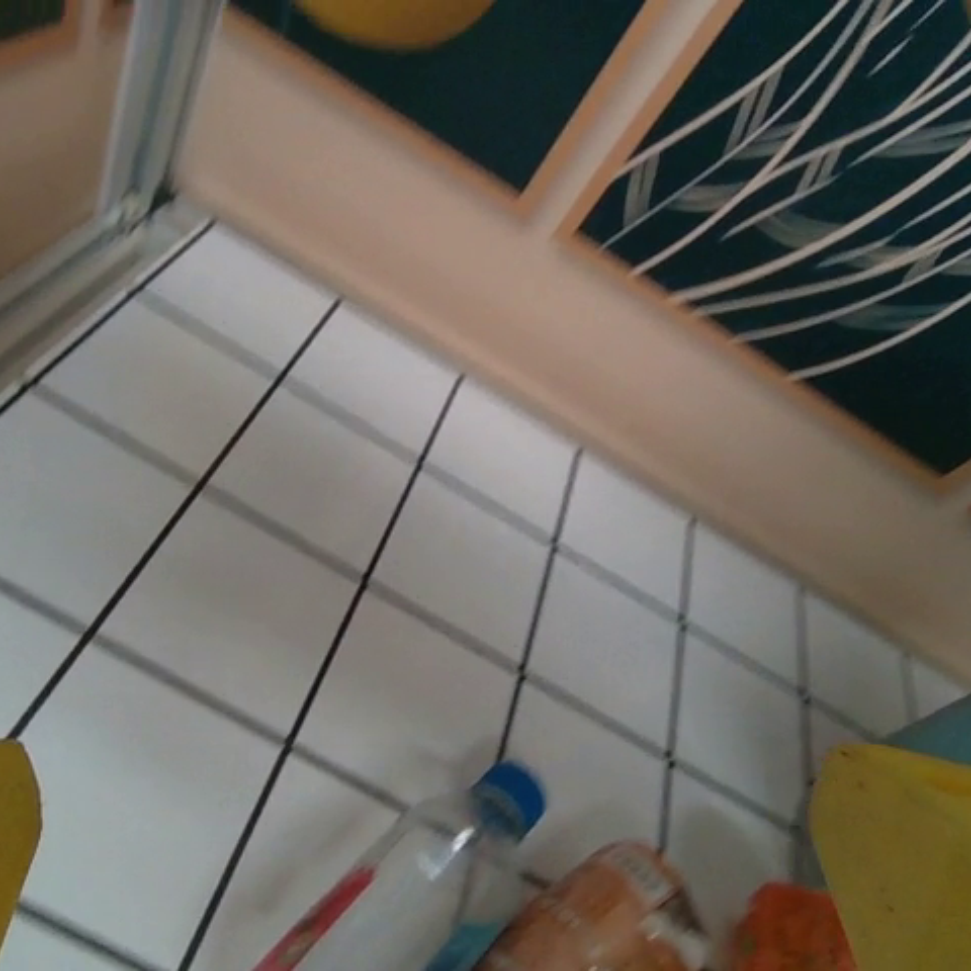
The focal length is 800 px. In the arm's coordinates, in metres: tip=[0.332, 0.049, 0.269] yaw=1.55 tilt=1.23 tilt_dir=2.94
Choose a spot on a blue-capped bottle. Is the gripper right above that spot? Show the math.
Blue-capped bottle: at (427, 899)
Spot straight below the gripper: below the picture
Gap right in the picture ~ 0.111 m
Gap up in the picture ~ 0.050 m
Picture right, in the arm's axes = (cos(yaw), sin(yaw)) = (cos(1.55), sin(1.55)) = (0.021, 1.000)
Picture up, in the arm's axes = (-sin(yaw), cos(yaw)) = (-1.000, 0.021)
Move = gap right * picture right + gap up * picture up = 0.111 * (0.021, 1.000) + 0.050 * (-1.000, 0.021) = (-0.048, 0.112) m
Goal = tip + move = (0.332, 0.049) + (-0.048, 0.112) = (0.284, 0.161) m
Distance to move = sqrt((-0.048)**2 + 0.112**2) = 0.122 m
Lined up (within 0.02 m)? 0.122 >= 0.02, so no
